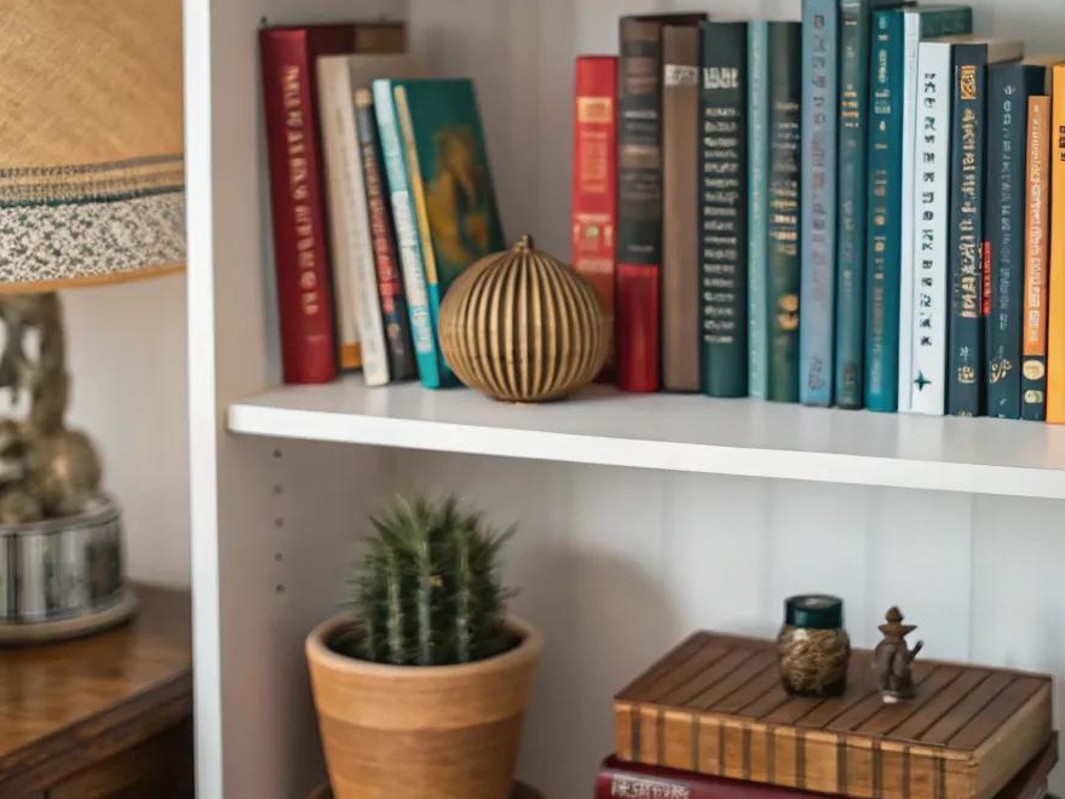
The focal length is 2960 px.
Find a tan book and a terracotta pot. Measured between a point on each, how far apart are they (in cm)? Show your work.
Tan book: pixel (841, 730), depth ≈ 166.5 cm
Terracotta pot: pixel (421, 740), depth ≈ 172.8 cm
Gap across the image ≈ 24.0 cm
Depth gap = 172.8 - 166.5 = 6.3 cm
Distance = sqrt(gap across the image^2 + depth gap^2) = sqrt(24.0^2 + 6.3^2) = 24.8 cm
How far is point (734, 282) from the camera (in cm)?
174.1
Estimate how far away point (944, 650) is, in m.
1.821
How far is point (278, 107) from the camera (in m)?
1.786
